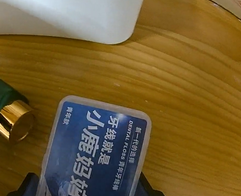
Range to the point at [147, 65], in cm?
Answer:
15.0 cm
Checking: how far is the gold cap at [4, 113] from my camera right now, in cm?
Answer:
9.3 cm
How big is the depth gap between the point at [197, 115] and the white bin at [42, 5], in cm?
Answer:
3.9 cm
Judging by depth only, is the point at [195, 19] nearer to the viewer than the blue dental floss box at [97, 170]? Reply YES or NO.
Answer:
NO
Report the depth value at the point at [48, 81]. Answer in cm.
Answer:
13.7 cm
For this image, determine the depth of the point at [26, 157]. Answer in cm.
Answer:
11.6 cm
